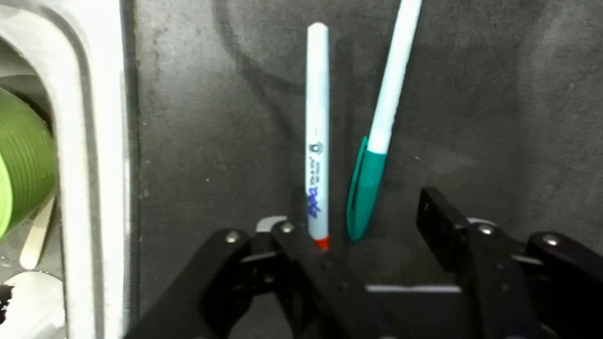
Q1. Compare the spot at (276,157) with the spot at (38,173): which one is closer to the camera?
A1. Looking at the spot at (276,157) and the spot at (38,173), what sits nearer the lens is the spot at (276,157).

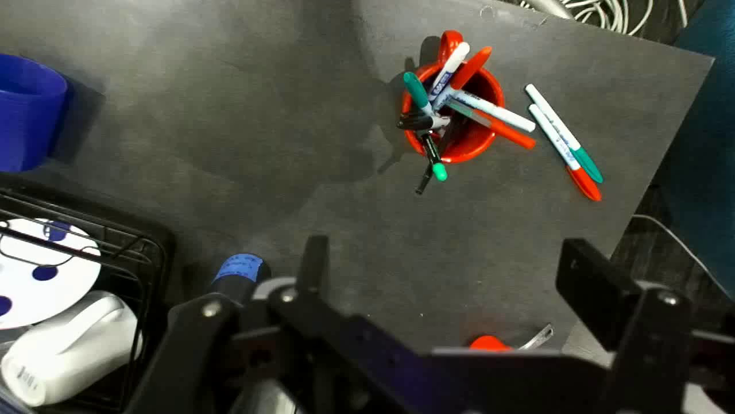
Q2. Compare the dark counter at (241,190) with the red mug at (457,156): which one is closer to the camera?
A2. Looking at the dark counter at (241,190) and the red mug at (457,156), what sits nearer the lens is the red mug.

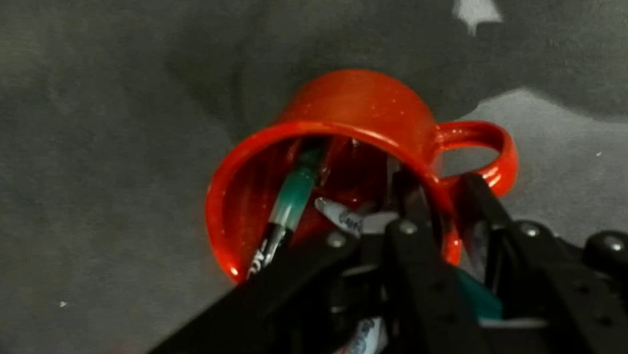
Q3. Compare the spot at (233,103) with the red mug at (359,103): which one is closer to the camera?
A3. Looking at the spot at (233,103) and the red mug at (359,103), what sits nearer the lens is the red mug at (359,103).

